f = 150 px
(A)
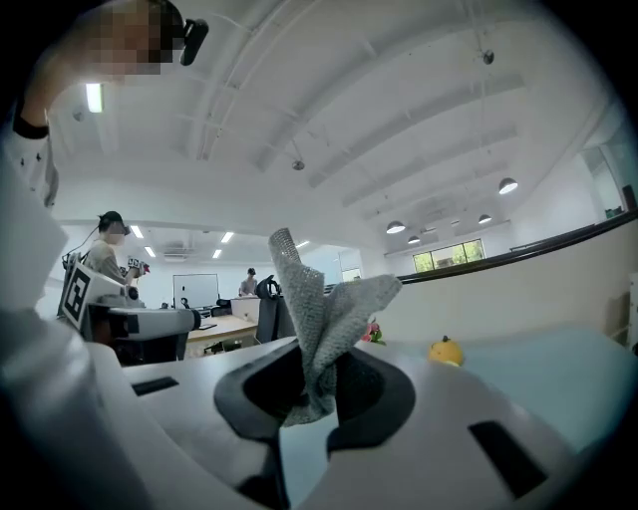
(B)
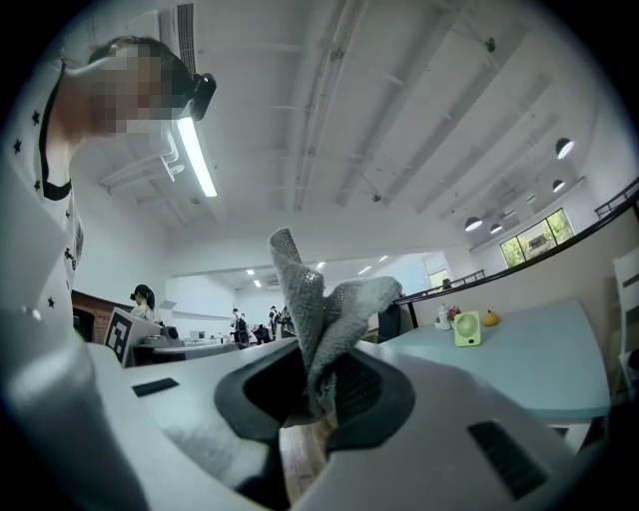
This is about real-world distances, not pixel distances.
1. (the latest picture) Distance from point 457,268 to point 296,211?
~5.56 m.
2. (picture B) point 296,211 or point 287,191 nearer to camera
Point 287,191.
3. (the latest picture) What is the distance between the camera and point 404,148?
~2.34 m.
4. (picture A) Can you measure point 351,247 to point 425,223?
~3.08 m.
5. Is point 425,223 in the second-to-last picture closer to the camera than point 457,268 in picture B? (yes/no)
No.
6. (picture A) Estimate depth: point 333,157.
~2.85 m.
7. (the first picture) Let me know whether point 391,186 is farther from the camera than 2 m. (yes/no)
Yes.
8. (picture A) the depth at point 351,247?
~4.72 m.
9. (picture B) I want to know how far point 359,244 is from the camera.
~3.37 m.
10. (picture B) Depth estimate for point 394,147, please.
~2.31 m.
